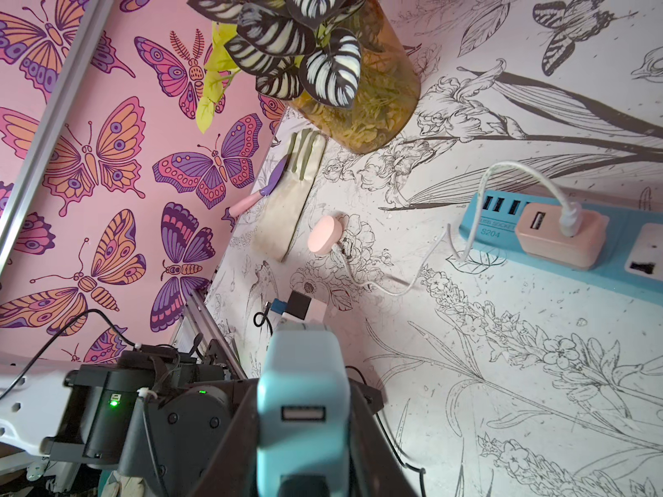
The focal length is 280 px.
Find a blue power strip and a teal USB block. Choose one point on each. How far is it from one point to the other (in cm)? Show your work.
Blue power strip: at (617, 276), depth ≈ 18.8 cm
Teal USB block: at (301, 370), depth ≈ 7.8 cm
Offset across the image ≈ 21.2 cm
Depth offset = 18.8 - 7.8 = 11.0 cm
Straight-line distance = √(offset across the image² + depth offset²) = √(21.2² + 11.0²) = 23.9 cm
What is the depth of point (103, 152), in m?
0.590
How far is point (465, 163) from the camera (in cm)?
32.0
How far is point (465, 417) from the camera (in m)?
0.249
